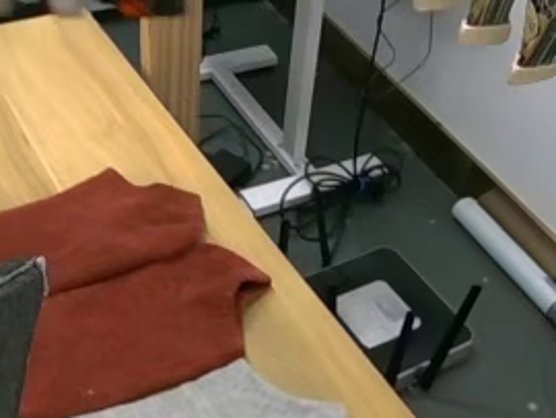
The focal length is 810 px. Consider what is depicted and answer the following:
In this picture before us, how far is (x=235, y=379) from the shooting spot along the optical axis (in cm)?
40.1

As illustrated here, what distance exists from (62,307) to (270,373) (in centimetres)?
11.7

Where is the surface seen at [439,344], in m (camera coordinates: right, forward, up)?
(0.228, 1.145, -0.191)

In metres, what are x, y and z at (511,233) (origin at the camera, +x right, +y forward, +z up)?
(0.409, 1.418, -0.043)

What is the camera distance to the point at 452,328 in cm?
111.7

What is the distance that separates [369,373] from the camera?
1.390ft

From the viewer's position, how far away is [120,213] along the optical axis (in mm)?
487

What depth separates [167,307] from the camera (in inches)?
17.22

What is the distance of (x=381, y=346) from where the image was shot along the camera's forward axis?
1.195 metres

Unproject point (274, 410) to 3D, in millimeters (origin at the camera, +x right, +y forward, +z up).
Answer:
(-1, 387, -96)

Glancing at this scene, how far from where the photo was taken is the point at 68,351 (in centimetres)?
40.7

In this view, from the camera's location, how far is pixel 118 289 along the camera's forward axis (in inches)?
17.52

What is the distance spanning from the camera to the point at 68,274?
447 millimetres

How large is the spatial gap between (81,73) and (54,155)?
102 mm
